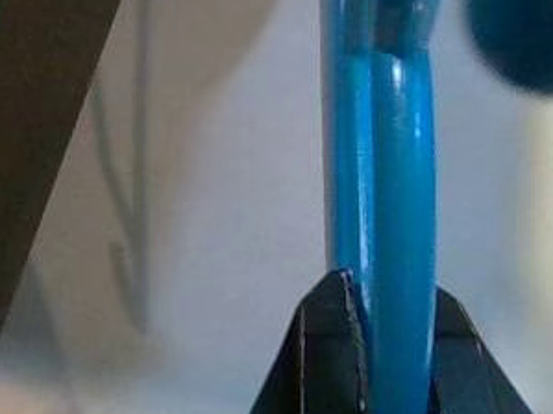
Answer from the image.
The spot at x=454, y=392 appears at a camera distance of 7.6 cm.
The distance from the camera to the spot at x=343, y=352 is 8.2 cm.
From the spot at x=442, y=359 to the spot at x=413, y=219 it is 1.8 cm.
